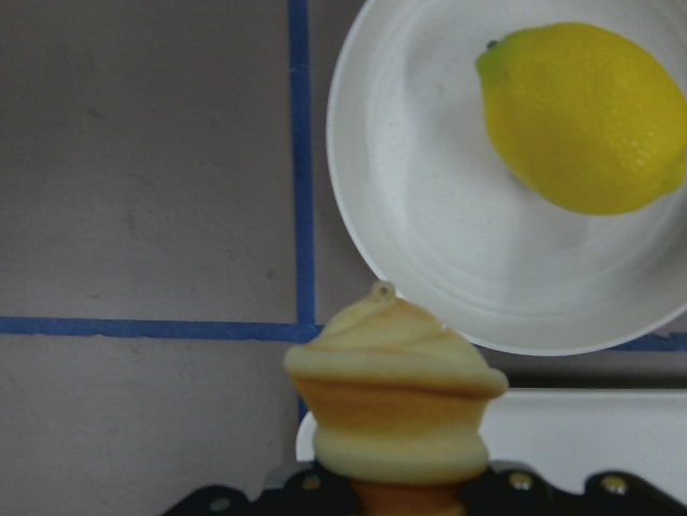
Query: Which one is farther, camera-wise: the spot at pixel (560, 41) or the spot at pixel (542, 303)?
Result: the spot at pixel (542, 303)
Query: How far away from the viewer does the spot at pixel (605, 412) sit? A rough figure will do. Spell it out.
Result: two hundred sixty-one millimetres
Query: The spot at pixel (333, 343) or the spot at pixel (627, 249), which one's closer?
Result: the spot at pixel (333, 343)
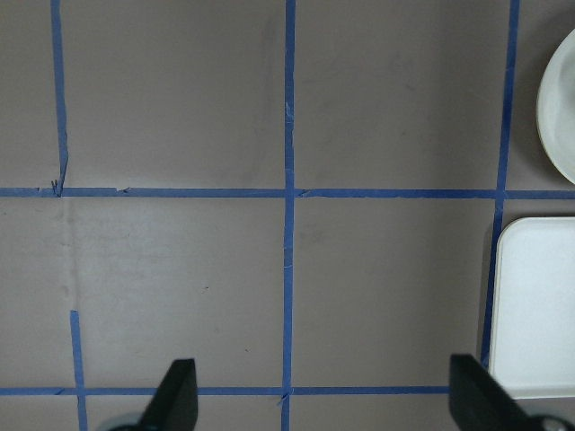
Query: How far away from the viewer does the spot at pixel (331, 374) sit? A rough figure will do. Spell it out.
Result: five hundred two millimetres
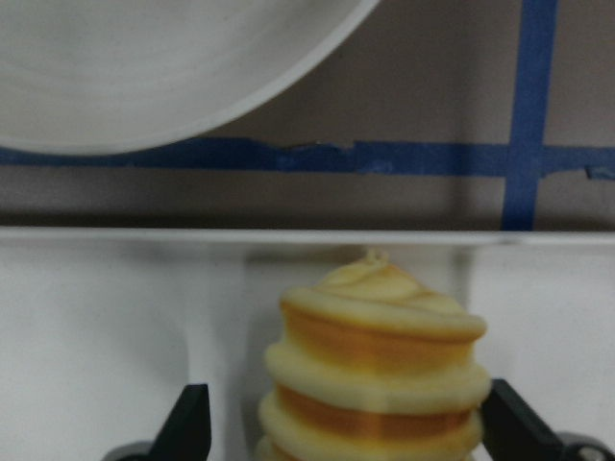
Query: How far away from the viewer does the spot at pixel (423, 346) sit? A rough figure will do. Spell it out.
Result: one hundred thirteen millimetres
